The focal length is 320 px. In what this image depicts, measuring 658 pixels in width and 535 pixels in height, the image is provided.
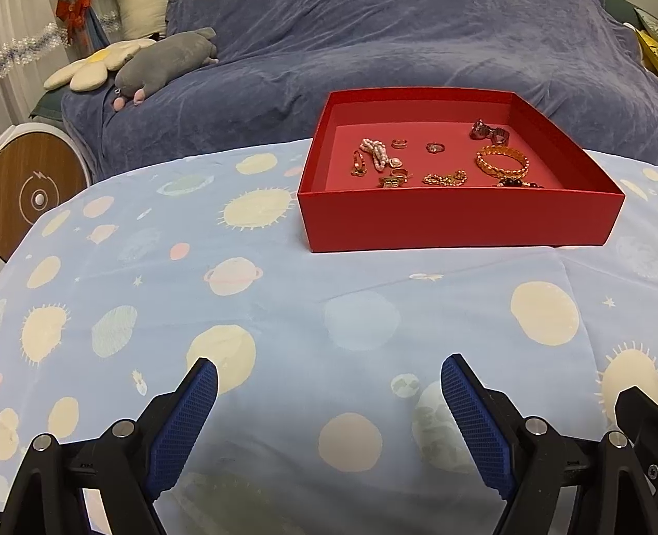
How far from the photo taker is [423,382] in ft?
0.496

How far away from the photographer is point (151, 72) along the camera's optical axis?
0.827m

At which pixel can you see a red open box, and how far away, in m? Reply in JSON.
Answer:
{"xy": [459, 224], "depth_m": 0.198}

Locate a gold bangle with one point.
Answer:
[503,162]

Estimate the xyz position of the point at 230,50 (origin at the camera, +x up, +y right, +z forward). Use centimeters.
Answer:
(89.2, -40.4, 105.9)

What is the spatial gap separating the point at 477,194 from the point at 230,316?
17.1 cm

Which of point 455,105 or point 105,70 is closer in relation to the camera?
point 455,105

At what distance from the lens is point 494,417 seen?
0.070m

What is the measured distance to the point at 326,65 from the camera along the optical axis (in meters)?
0.725

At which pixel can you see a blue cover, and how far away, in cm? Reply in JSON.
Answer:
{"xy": [381, 32], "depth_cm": 87.6}

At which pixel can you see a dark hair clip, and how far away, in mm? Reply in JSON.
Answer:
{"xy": [484, 131], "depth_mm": 322}

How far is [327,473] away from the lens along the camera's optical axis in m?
0.125

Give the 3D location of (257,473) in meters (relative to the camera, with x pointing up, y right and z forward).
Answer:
(-0.097, -0.034, 0.127)

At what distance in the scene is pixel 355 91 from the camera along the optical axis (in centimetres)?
35.2

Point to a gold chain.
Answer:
[443,180]

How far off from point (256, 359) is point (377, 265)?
0.098 metres

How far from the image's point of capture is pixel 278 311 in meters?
0.195

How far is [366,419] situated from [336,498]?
0.136 feet

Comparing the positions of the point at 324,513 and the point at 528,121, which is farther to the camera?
the point at 528,121

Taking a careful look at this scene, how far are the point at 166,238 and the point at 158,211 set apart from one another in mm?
61

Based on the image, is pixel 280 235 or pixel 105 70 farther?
pixel 105 70

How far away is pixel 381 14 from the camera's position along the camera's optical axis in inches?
33.74
